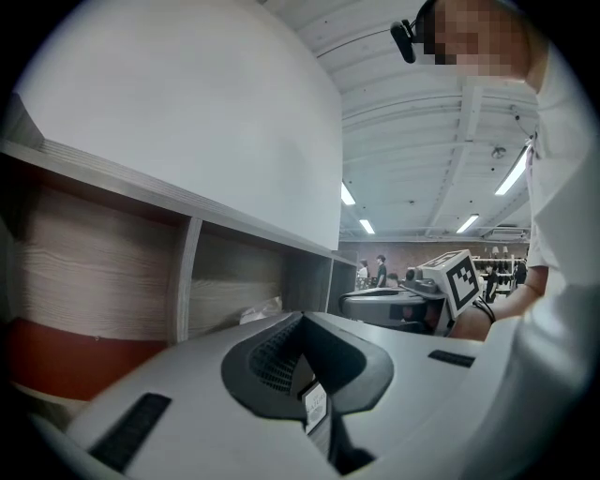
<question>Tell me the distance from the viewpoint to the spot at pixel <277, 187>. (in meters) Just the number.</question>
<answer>0.39</answer>
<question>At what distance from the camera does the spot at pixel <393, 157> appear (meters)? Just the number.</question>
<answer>1.67</answer>
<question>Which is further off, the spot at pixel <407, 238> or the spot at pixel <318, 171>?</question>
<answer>spot at pixel <407, 238></answer>
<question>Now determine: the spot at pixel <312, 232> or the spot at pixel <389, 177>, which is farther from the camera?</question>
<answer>spot at pixel <389, 177></answer>
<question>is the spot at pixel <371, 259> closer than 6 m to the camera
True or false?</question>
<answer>True.</answer>
